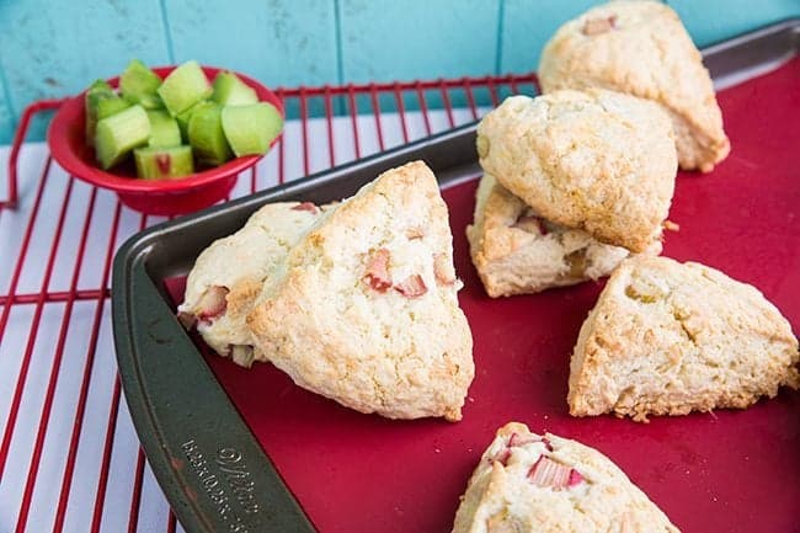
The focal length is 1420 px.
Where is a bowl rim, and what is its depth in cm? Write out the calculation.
Pixel: (138, 184)
Endpoints: (52, 154), (281, 129)
Span in pixels = √((281 − 52)² + (154 − 129)²) = 230 px
Real span ≈ 10.2 cm
Distance = focal length × real span / span in pixels = 1420 × 10.2 / 230 = 63.0 cm
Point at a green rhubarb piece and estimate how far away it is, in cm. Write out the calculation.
Pixel: (100, 106)
Endpoints: (86, 143), (110, 85)
Span in pixels = √((110 − 86)² + (143 − 85)²) = 63 px
Real span ≈ 2.8 cm
Distance = focal length × real span / span in pixels = 1420 × 2.8 / 63 = 63.1 cm
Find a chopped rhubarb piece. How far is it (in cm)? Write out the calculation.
Pixel: (549, 474)
Endpoints: (529, 470), (569, 478)
Span in pixels = √((569 − 529)² + (478 − 470)²) = 41 px
Real span ≈ 1.4 cm
Distance = focal length × real span / span in pixels = 1420 × 1.4 / 41 = 48.5 cm
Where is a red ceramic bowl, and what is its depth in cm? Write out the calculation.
Pixel: (126, 175)
Endpoints: (52, 153), (251, 165)
Span in pixels = √((251 − 52)² + (165 − 153)²) = 199 px
Real span ≈ 9.1 cm
Distance = focal length × real span / span in pixels = 1420 × 9.1 / 199 = 64.9 cm
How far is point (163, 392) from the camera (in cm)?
53.2
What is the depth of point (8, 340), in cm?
60.8
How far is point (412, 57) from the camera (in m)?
0.75
